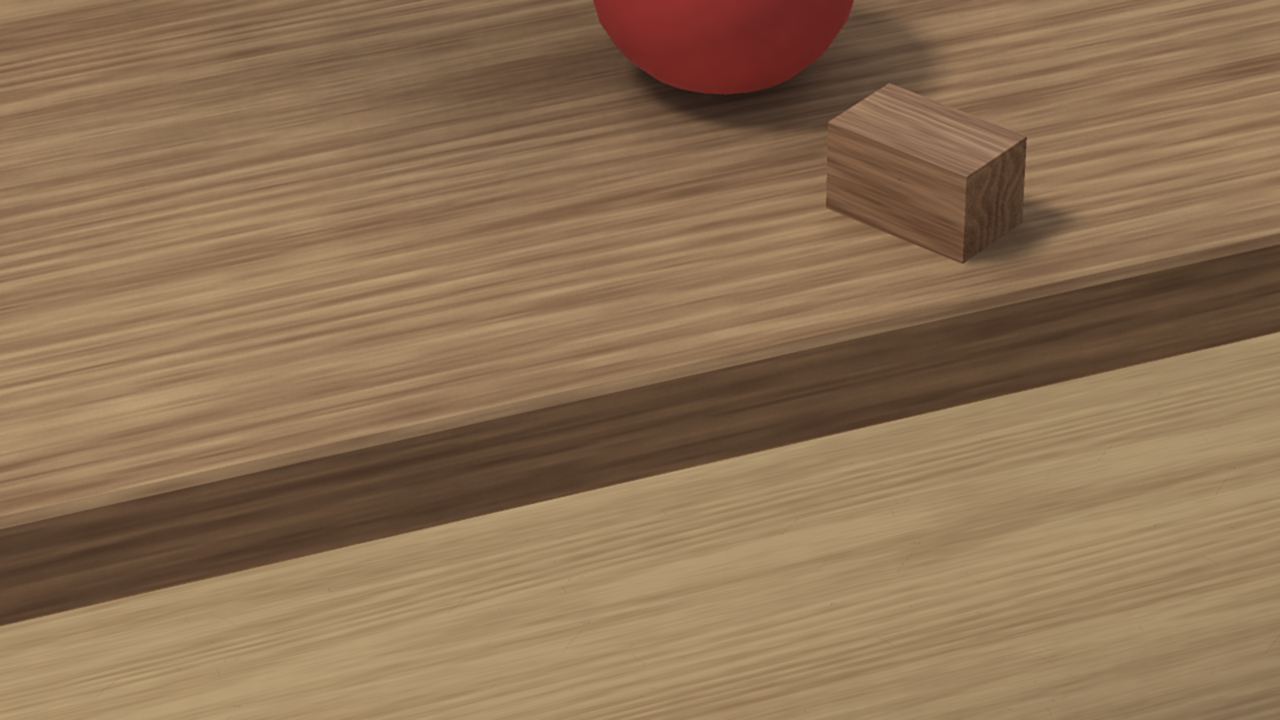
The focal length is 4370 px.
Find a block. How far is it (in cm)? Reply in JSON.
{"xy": [926, 172], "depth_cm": 106.8}
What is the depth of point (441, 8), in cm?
118.4
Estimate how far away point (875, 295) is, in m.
1.061
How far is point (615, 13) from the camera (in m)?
1.120
